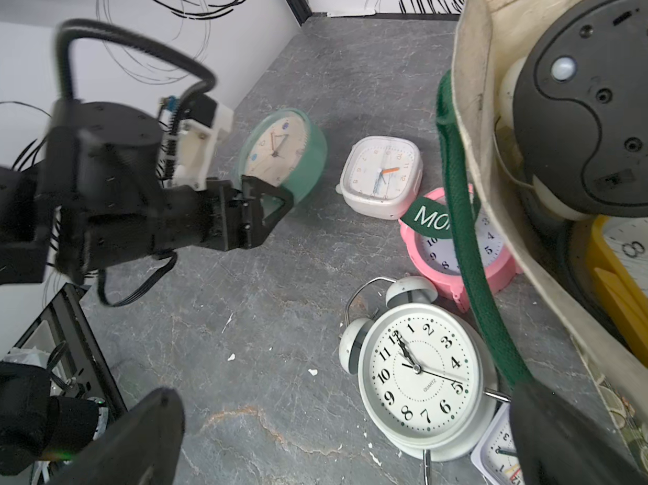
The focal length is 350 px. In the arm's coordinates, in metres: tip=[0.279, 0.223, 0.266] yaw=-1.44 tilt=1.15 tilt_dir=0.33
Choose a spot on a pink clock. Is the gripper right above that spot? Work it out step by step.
Pink clock: at (431, 253)
Where the gripper would land: (473, 457)
Gap right in the picture ≈ -0.009 m
Gap up in the picture ≈ 0.162 m
Picture right, in the arm's axes = (cos(yaw), sin(yaw)) = (cos(-1.44), sin(-1.44)) = (0.130, -0.991)
Picture up, in the arm's axes = (-sin(yaw), cos(yaw)) = (0.991, 0.130)
Move = gap right × picture right + gap up × picture up = -0.009 × (0.130, -0.991) + 0.162 × (0.991, 0.130) = (0.159, 0.030) m
Target = tip + move = (0.279, 0.223) + (0.159, 0.030) = (0.438, 0.253) m
Length of the move = √(0.159² + 0.030²) = 0.162 m
Lined up (within 0.02 m)? 0.162 ≥ 0.02, so no
